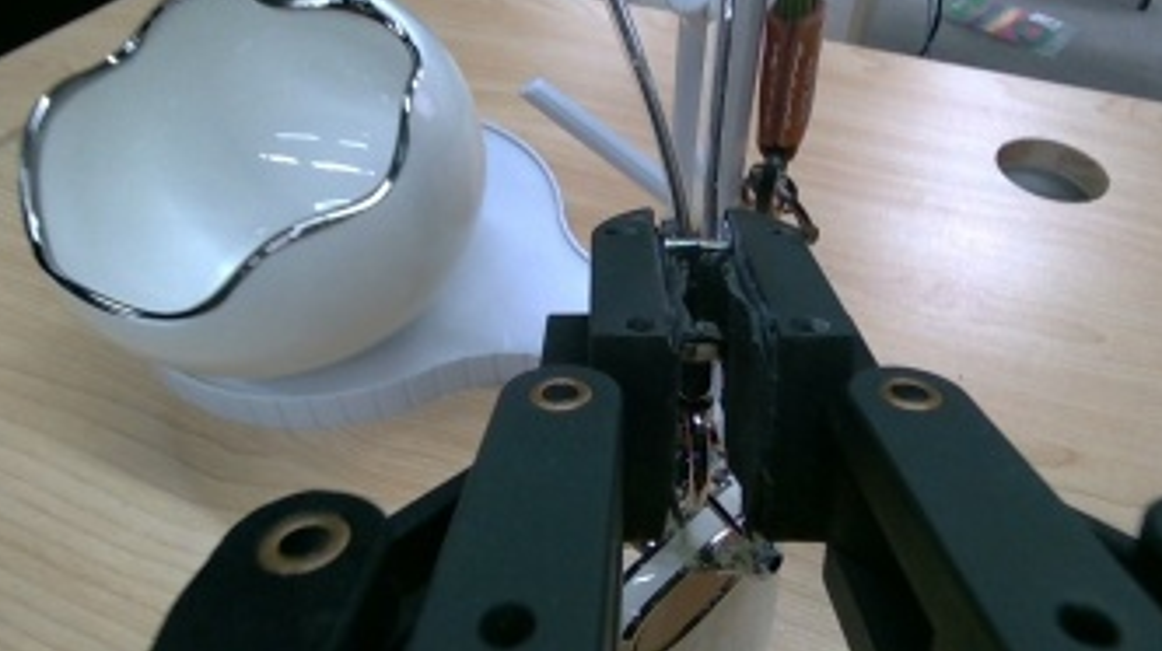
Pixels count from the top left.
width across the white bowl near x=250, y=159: 11.9 centimeters
